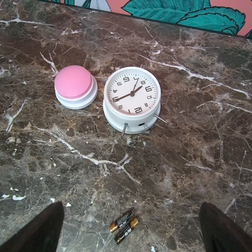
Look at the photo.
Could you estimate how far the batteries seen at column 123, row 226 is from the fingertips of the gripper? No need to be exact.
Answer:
Distance is 16 cm.
